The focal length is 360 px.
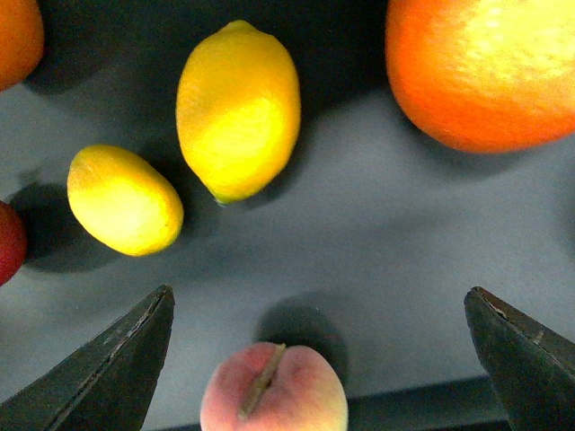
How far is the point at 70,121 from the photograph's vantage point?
253 millimetres

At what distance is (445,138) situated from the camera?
5.66 inches

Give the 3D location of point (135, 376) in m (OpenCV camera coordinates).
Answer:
(-0.034, 0.035, 0.079)

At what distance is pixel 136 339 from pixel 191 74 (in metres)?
0.135

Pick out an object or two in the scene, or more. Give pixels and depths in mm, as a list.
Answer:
- small yellow egg-shaped fruit [124, 200]: 201 mm
- yellow mango [238, 108]: 163 mm
- pink-yellow peach [274, 391]: 181 mm

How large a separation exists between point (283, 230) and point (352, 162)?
0.186 feet

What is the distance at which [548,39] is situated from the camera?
103 mm

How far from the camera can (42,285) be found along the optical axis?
0.914 feet

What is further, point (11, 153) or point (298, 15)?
point (11, 153)

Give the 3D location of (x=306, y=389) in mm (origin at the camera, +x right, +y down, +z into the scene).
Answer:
(10, 87, 183)

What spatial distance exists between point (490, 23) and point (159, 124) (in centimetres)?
19.3

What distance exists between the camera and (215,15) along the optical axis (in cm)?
21.3

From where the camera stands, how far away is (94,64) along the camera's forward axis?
242 mm

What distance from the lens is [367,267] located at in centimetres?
20.5

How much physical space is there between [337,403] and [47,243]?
0.240m

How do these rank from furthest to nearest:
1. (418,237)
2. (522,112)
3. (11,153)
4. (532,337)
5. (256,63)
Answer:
(11,153) → (418,237) → (256,63) → (522,112) → (532,337)

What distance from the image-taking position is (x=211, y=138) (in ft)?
0.546

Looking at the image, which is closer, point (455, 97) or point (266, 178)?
point (455, 97)
